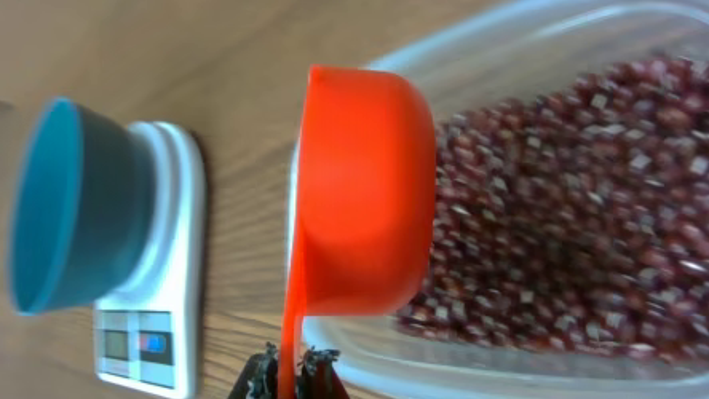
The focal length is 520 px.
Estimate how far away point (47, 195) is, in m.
0.465
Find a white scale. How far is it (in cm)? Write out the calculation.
Position in the image: (149, 313)
Edge pixels: (144, 390), (156, 124)
Apparent size = sqrt((156 - 144)^2 + (390 - 124)^2) = 266 px
Actual size ≈ 21.0 cm
Depth = focal length * actual size / apparent size = 520 * 21.0 / 266 = 41.1 cm
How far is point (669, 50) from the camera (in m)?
0.147
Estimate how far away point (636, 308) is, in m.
0.155
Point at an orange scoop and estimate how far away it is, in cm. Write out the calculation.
Position in the image: (364, 179)
Edge pixels: (293, 241), (427, 253)
Apparent size = sqrt((427 - 293)^2 + (253 - 241)^2) = 135 px
Actual size ≈ 3.1 cm
Depth = focal length * actual size / apparent size = 520 * 3.1 / 135 = 11.9 cm
